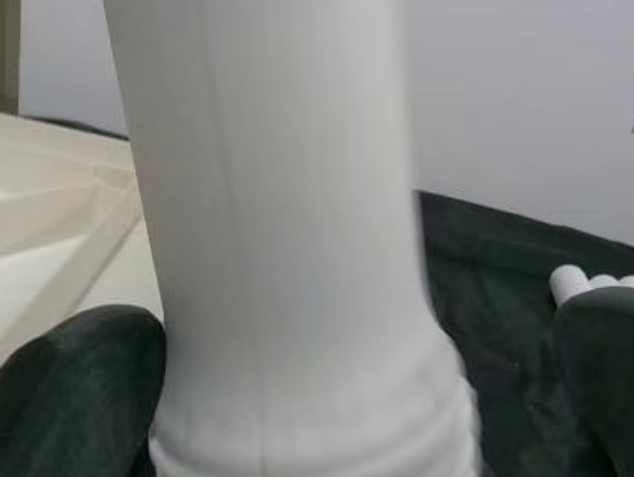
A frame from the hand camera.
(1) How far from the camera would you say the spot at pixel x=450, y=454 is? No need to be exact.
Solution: 3 in.
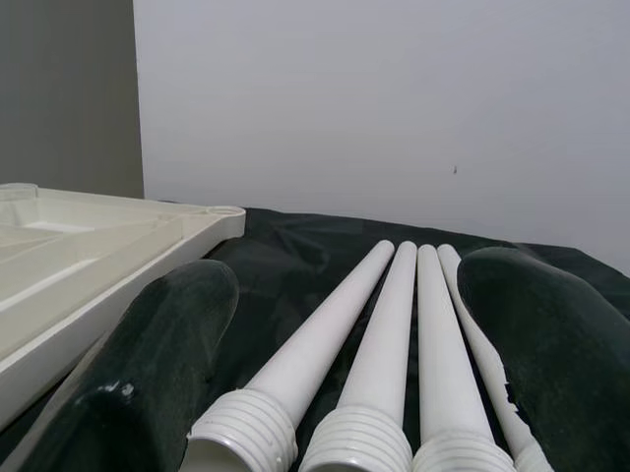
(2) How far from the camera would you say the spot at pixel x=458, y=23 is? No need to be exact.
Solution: 23 in.
